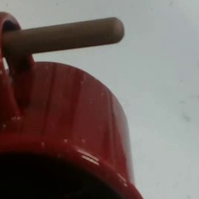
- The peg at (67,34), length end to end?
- 4.4 cm
